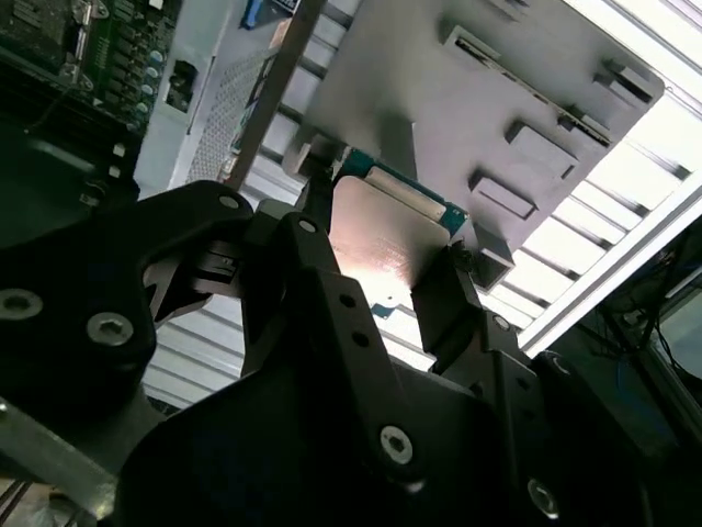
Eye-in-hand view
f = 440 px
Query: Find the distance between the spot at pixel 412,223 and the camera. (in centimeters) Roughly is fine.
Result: From the lens, the spot at pixel 412,223 is about 15 centimeters away.
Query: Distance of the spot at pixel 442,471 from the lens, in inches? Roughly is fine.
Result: The estimated depth of the spot at pixel 442,471 from the camera is 3 inches.
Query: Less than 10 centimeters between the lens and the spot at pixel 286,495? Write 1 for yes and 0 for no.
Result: 1
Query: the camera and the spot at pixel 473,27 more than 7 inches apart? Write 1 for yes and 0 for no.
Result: 1
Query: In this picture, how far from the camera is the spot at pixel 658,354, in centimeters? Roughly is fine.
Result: From the lens, the spot at pixel 658,354 is about 115 centimeters away.
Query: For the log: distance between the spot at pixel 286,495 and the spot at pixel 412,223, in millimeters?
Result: The spot at pixel 412,223 lies at a distance from the spot at pixel 286,495 of about 103 millimeters.
